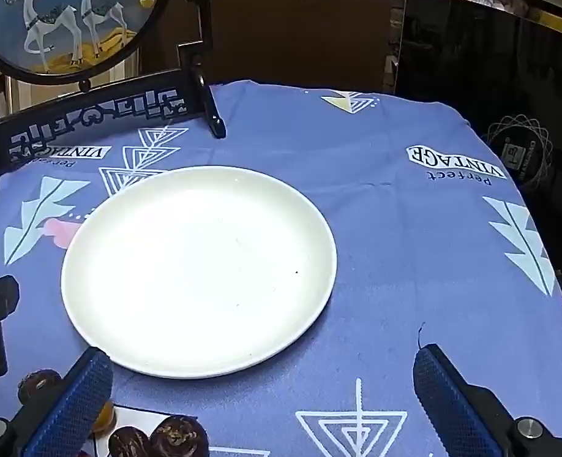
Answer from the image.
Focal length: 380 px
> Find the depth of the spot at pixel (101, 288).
Depth: 32.5 cm.
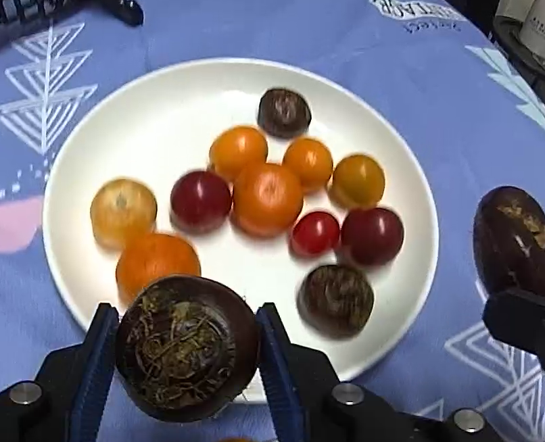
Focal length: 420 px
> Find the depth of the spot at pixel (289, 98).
Depth: 30.6 cm.
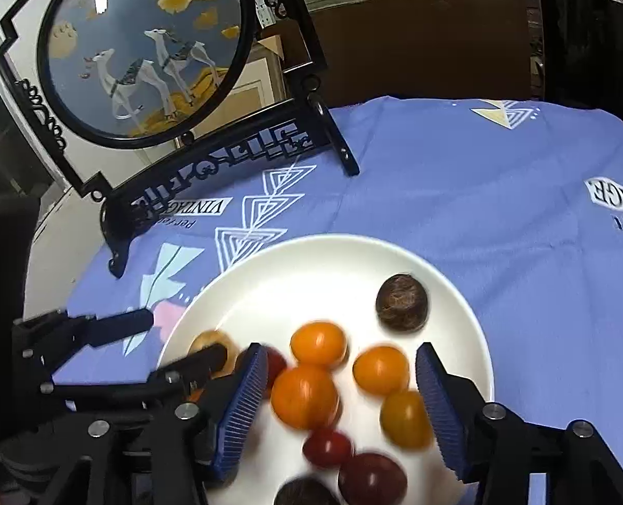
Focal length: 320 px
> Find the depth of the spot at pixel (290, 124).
Depth: 40.4 cm.
